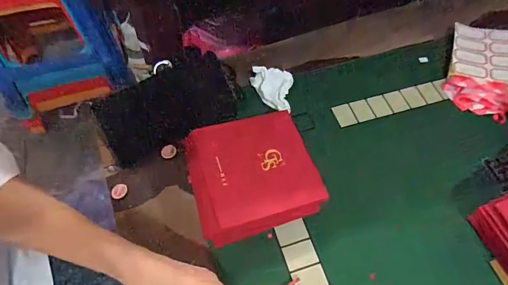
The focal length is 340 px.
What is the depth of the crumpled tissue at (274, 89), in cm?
53.1
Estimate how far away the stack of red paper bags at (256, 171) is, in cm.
44.3
